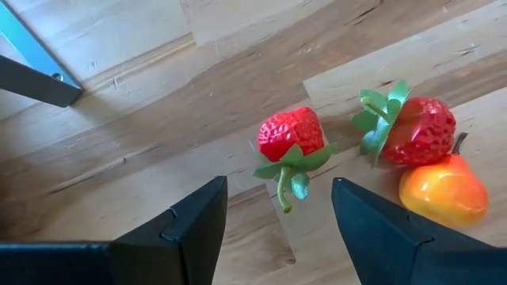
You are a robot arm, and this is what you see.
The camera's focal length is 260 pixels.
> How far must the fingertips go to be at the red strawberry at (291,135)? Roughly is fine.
approx. 2 cm
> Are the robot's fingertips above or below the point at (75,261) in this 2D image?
above
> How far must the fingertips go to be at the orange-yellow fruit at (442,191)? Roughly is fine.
approx. 7 cm
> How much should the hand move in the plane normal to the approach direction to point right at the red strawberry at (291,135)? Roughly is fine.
right: 1 cm / up: 2 cm
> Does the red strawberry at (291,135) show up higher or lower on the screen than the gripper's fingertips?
higher
